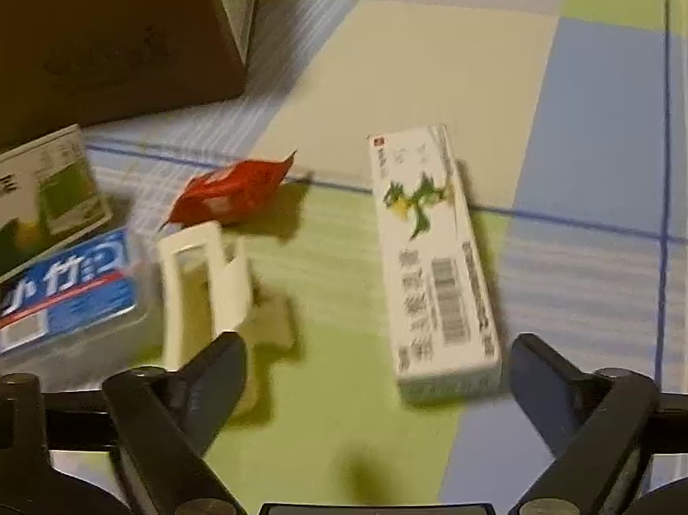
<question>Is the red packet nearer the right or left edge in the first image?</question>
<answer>left</answer>
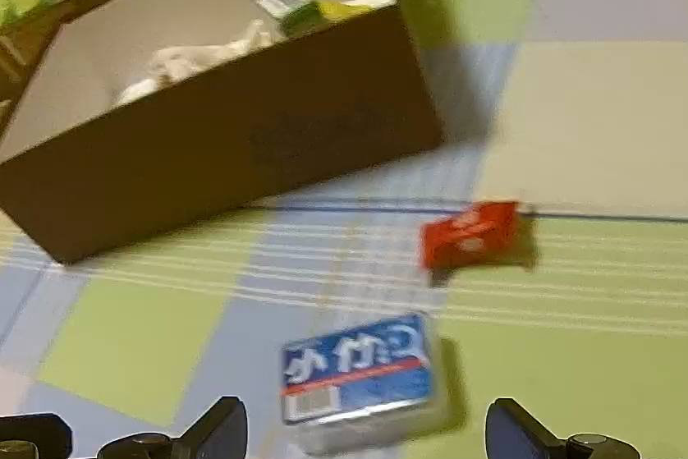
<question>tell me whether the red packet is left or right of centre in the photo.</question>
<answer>right</answer>
